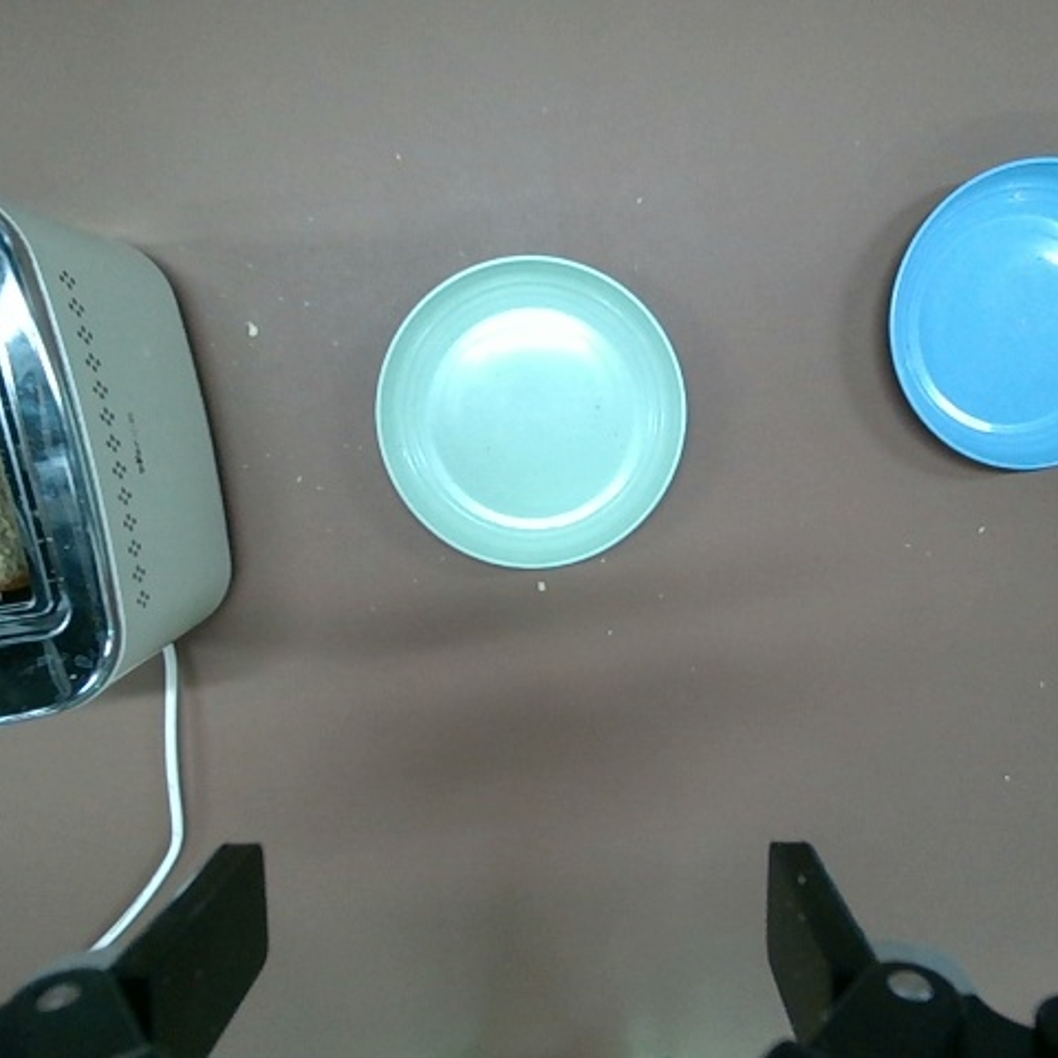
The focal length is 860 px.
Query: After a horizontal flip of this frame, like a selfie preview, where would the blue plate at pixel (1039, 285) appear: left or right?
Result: left
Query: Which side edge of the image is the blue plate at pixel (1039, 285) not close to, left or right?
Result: left
